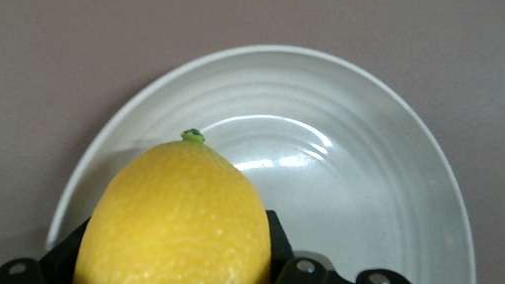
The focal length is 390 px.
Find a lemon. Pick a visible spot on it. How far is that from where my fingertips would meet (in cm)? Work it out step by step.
Where the fingertips would meet: pixel (183, 238), depth ≈ 16.4 cm
Lemon: pixel (175, 251), depth ≈ 10.1 cm
Ahead = object depth - fingertip depth = 10.1 - 16.4 = -6.3 cm
Right of the fingertips ≈ 0.2 cm
Down from the fingertips ≈ -2.1 cm
Total distance = √(ahead² + right² + down²) = √((-6.3)² + 0.2² + (-2.1)²) = 6.6 cm
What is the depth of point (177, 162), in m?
0.12
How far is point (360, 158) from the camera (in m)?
0.18
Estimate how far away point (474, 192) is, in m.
0.21
